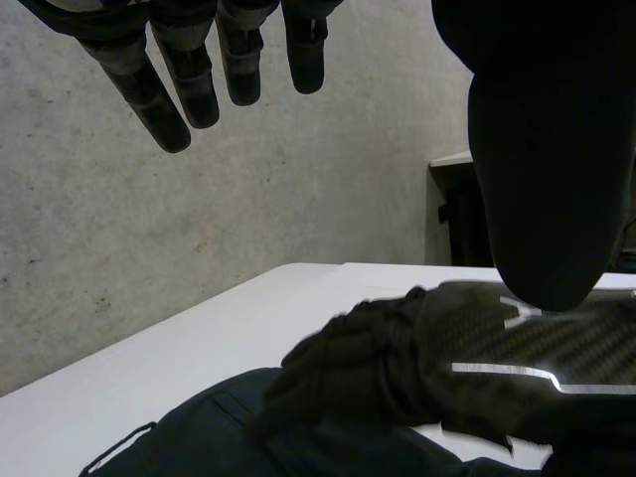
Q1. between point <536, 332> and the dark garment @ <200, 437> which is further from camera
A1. That's the dark garment @ <200, 437>.

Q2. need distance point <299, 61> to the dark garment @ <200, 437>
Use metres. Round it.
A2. approx 0.30 metres

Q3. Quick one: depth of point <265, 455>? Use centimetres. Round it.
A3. Roughly 29 centimetres from the viewpoint.

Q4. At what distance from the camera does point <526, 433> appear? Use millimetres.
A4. The camera is 128 millimetres from point <526, 433>.

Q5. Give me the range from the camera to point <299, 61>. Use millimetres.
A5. Point <299, 61> sits about 187 millimetres away.

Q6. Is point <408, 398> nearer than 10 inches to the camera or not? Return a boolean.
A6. true

